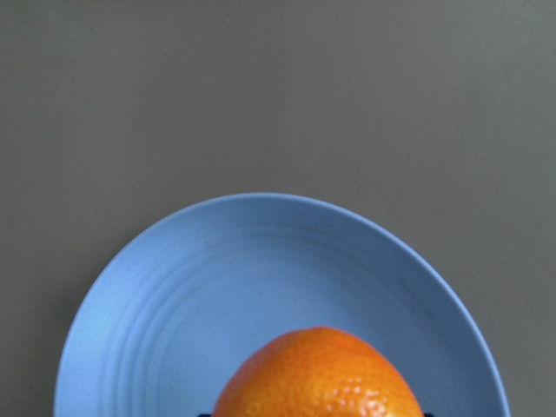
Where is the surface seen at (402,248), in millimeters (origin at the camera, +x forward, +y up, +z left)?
(194, -20, -60)

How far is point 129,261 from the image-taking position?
0.228m

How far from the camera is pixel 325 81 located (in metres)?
0.240

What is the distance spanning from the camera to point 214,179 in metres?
0.248

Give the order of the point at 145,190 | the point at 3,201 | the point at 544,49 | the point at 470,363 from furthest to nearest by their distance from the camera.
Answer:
the point at 3,201, the point at 145,190, the point at 544,49, the point at 470,363

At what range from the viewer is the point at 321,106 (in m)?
0.239

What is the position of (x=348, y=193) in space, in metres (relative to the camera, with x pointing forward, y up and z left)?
(0.229, 0.008, -0.040)

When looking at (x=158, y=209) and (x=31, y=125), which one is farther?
(x=31, y=125)

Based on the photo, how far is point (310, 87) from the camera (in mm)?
241

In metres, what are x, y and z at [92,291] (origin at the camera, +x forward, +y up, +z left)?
(0.227, -0.048, 0.105)

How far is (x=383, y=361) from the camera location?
0.429ft

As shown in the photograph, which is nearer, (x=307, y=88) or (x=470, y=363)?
(x=470, y=363)

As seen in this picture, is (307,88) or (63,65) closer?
(307,88)

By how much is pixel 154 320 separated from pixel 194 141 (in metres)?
0.112

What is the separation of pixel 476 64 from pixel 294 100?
0.339 feet

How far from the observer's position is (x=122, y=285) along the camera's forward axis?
23.1 centimetres

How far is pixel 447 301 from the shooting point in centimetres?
18.9

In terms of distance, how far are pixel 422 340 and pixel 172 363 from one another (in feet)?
0.462

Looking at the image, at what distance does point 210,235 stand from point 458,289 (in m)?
0.136

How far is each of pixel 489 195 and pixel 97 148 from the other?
24.2cm

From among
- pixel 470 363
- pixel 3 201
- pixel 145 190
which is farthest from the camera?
pixel 3 201

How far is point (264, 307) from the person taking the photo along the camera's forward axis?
0.744ft

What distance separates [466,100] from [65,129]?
256mm
